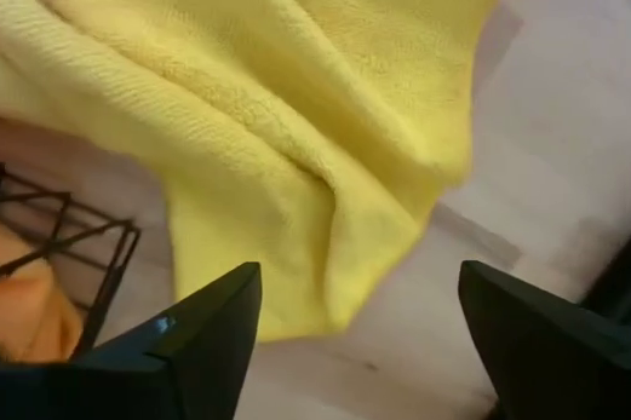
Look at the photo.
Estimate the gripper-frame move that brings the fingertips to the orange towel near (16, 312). left: 0.141 m, down: 0.039 m, forward: 0.040 m
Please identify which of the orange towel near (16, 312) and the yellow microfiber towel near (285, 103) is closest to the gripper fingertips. yellow microfiber towel
